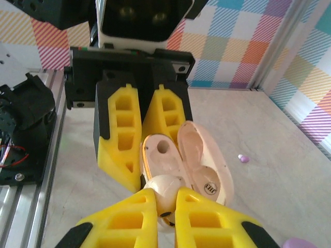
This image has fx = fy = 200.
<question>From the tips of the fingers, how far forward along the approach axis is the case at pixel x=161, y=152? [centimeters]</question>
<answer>Around 4 cm forward.</answer>
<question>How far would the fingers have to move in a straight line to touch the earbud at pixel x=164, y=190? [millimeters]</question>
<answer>I estimate 10 mm.</answer>
